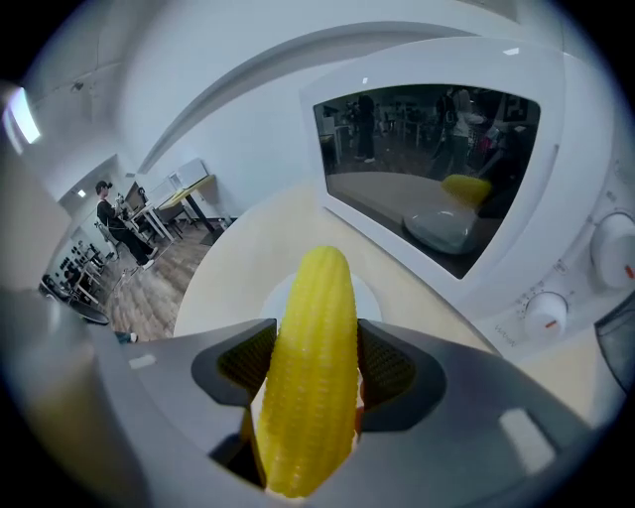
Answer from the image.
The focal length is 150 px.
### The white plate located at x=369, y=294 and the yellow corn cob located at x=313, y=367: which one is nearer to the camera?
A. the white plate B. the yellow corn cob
B

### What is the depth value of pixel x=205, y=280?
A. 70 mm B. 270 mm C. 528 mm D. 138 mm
B

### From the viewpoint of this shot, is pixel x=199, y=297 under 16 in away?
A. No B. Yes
B

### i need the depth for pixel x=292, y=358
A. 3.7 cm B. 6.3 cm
B

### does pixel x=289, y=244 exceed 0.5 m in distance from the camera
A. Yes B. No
B

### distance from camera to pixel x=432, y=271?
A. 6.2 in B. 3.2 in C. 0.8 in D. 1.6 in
A

